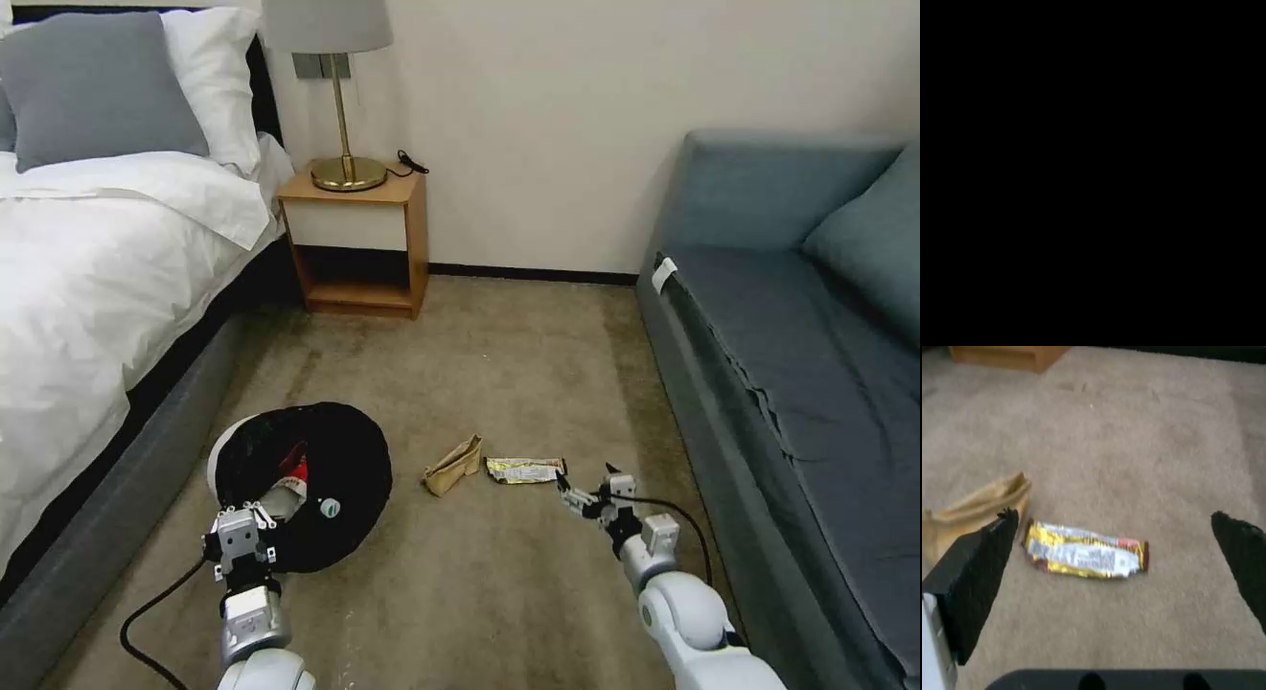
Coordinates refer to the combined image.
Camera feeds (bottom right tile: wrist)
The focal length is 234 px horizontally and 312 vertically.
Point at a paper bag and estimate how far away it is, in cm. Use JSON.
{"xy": [967, 511], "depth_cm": 38.4}
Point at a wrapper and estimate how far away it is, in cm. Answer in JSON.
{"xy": [1086, 556], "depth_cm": 37.7}
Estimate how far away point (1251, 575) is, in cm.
9.5
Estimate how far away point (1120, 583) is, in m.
0.358
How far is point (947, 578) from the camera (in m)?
0.075
